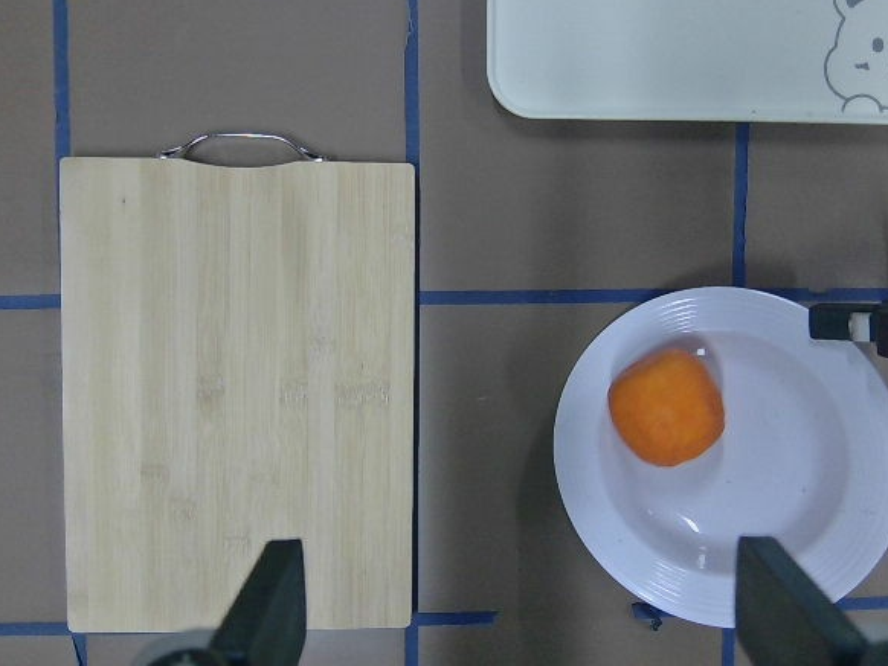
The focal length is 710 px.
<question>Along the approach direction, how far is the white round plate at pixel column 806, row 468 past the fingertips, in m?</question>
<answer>Close to 0.358 meters.</answer>
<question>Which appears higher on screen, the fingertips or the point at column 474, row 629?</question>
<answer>In the picture, the fingertips appear higher than the point at column 474, row 629.</answer>
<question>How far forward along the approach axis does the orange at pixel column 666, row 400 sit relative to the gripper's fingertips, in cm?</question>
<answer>31.9 centimeters along the approach axis.</answer>
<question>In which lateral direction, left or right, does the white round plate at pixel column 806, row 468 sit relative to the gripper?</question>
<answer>Right for the white round plate at pixel column 806, row 468.</answer>
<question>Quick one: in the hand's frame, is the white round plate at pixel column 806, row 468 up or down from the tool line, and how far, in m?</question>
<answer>It's 0.105 meters down.</answer>
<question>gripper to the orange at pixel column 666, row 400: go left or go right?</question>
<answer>Right.</answer>
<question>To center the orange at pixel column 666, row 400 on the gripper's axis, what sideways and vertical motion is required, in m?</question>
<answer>It's 0.129 meters right and 0.043 meters down in the gripper's frame.</answer>
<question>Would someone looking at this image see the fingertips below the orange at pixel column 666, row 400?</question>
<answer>Yes.</answer>
